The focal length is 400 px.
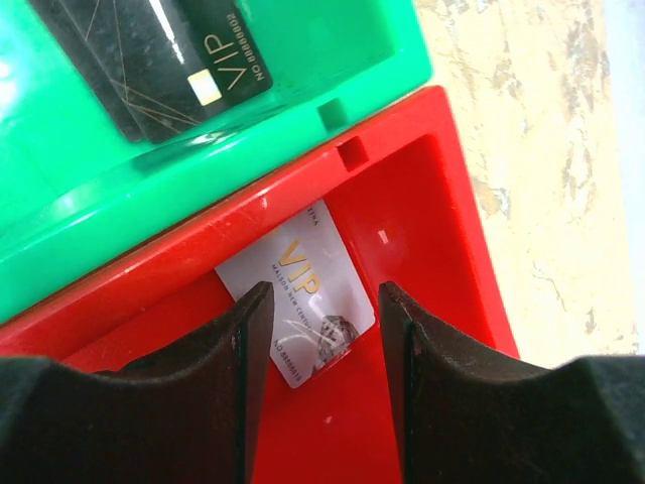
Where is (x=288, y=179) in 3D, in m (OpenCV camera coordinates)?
(-0.009, -0.014, 0.085)

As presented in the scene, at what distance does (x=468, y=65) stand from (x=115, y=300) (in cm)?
21.1

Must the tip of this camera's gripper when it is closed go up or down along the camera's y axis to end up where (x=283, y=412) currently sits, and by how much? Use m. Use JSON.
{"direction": "down", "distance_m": 0.060}

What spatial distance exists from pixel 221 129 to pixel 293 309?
80 millimetres

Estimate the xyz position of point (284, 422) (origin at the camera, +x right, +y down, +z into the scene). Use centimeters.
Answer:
(-2.0, 7.9, 17.8)

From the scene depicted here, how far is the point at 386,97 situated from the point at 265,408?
0.470 ft

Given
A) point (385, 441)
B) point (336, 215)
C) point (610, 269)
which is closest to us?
point (385, 441)

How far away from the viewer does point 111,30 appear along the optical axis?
126mm

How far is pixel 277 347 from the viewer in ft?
0.574

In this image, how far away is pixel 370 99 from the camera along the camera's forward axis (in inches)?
3.72

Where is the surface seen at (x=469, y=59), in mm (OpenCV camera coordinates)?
(76, -101, 212)

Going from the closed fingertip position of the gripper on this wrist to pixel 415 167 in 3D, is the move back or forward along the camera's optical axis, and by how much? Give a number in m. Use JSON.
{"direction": "back", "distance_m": 0.035}

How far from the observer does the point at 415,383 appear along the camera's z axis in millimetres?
86

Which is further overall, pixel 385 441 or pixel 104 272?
pixel 385 441

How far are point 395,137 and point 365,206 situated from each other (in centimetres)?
5.4

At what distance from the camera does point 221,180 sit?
0.080m

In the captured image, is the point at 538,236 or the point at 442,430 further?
the point at 538,236

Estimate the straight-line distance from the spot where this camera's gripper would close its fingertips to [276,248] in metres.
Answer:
0.031

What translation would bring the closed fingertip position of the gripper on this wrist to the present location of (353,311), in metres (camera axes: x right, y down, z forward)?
(0.013, 0.015, 0.042)

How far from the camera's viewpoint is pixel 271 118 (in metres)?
0.085

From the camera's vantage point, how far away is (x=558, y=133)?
0.261 metres

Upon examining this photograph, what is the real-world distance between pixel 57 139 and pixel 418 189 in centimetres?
11.6

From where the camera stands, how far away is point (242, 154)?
81mm

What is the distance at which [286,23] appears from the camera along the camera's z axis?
0.413ft

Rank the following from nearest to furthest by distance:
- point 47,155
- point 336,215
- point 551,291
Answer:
point 47,155 < point 336,215 < point 551,291

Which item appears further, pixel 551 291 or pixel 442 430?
pixel 551 291

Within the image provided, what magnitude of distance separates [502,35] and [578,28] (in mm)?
77
